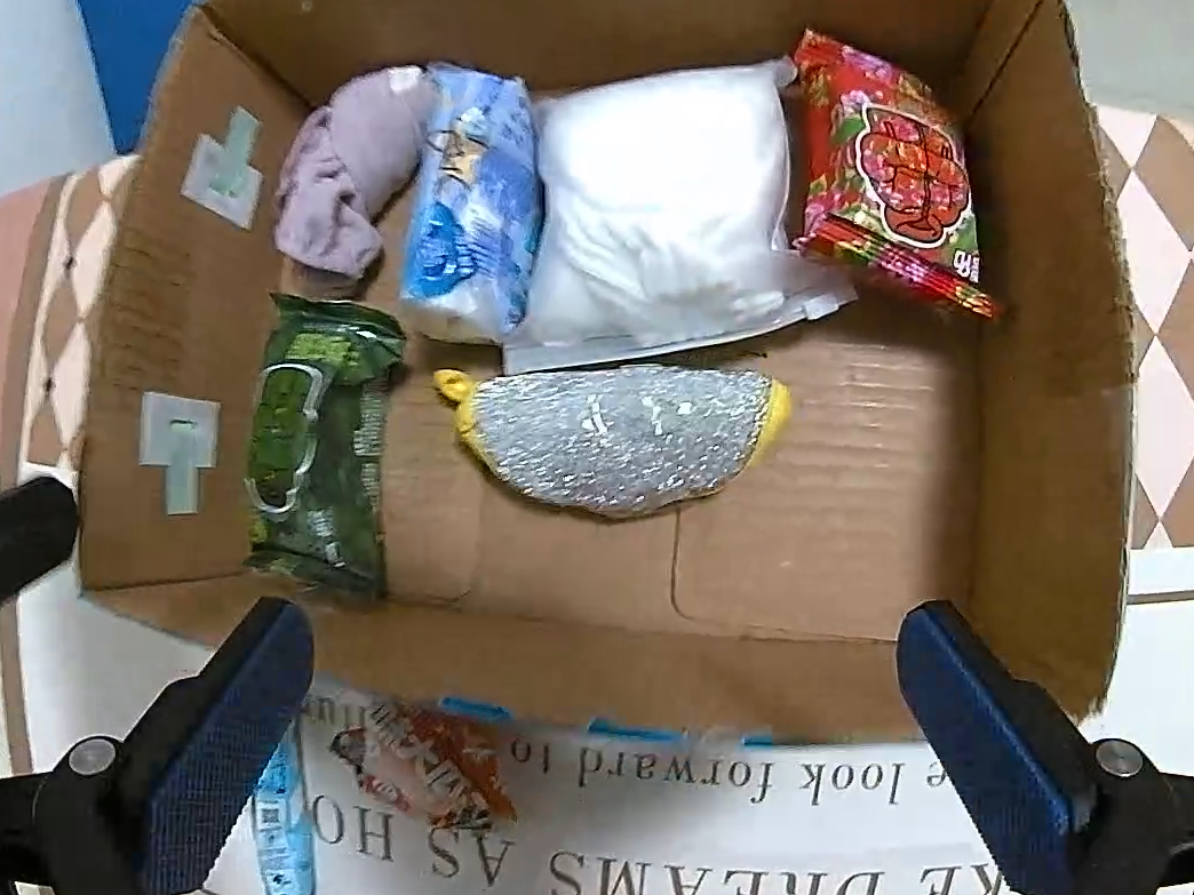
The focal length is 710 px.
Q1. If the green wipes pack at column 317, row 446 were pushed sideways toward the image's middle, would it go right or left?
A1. Right.

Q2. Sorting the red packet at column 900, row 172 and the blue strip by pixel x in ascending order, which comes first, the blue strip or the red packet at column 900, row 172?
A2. The blue strip.

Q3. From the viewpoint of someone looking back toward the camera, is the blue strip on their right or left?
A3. Right.

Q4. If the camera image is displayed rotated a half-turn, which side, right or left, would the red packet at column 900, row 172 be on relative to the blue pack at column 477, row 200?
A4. Left.

